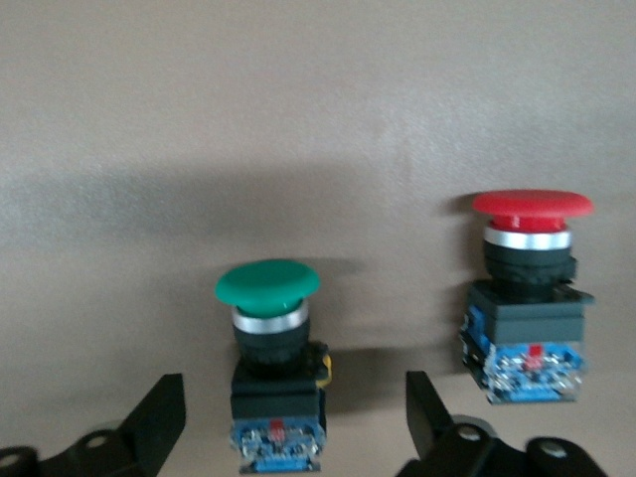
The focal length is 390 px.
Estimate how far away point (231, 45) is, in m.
0.15
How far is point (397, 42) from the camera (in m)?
0.15
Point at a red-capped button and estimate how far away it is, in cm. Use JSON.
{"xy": [527, 211], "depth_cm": 12.7}
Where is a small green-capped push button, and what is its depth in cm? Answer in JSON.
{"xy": [268, 288], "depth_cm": 13.6}
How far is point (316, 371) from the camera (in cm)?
14.7
